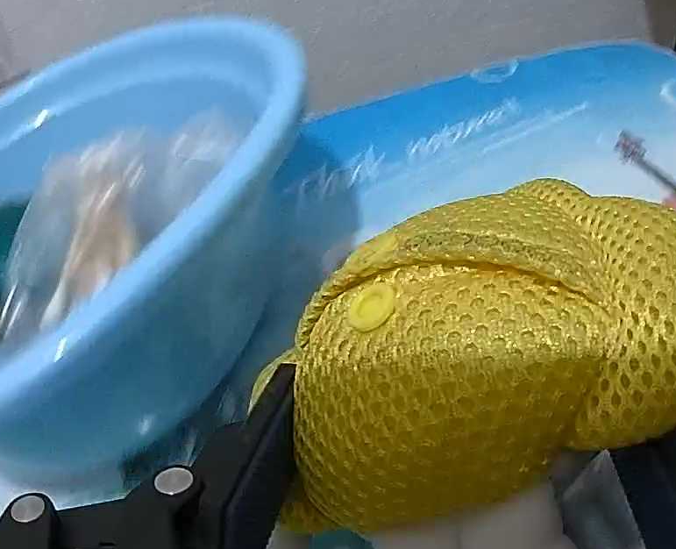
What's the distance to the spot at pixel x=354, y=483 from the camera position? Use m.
Its depth is about 0.092m.
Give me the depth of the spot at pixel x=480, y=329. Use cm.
Its depth is about 8.5cm.
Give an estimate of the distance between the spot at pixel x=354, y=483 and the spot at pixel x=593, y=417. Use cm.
~4.3cm
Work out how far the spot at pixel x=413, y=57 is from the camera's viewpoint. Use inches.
Looks like 30.9in.
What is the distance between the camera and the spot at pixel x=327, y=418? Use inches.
Looks like 3.8in.
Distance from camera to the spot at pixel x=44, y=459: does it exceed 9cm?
Yes
